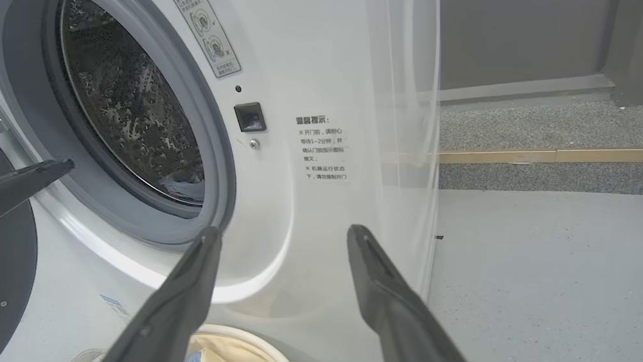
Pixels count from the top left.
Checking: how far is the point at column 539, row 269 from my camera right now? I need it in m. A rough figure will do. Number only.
0.65

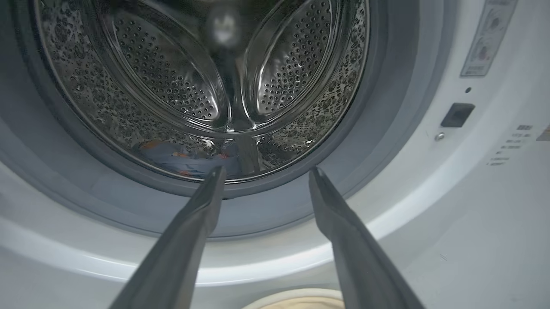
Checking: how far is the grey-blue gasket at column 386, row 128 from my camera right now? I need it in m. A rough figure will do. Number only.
0.17

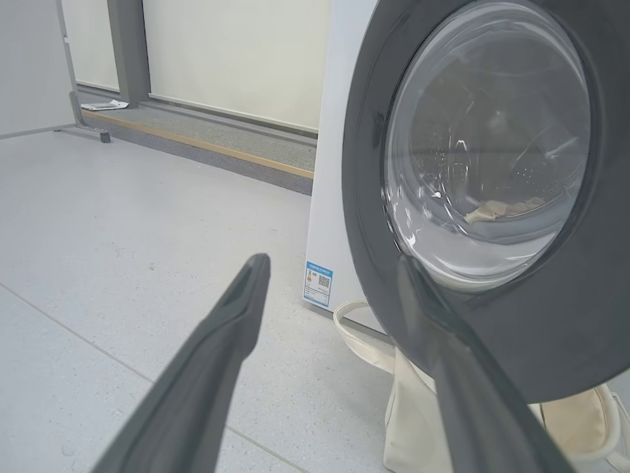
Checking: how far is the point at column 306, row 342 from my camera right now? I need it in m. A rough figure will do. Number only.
0.73

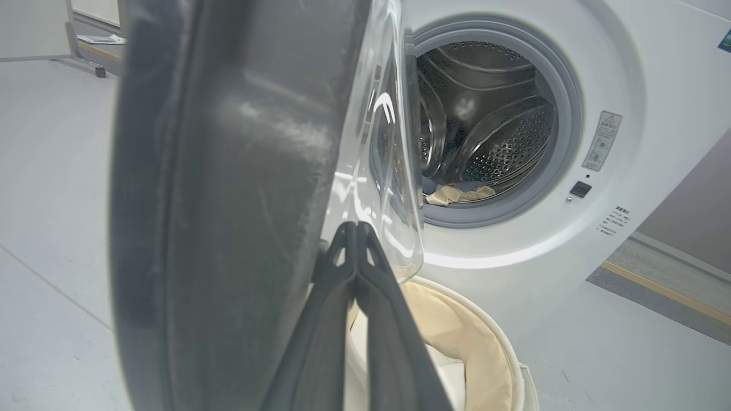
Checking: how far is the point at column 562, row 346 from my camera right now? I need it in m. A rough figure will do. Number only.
0.78

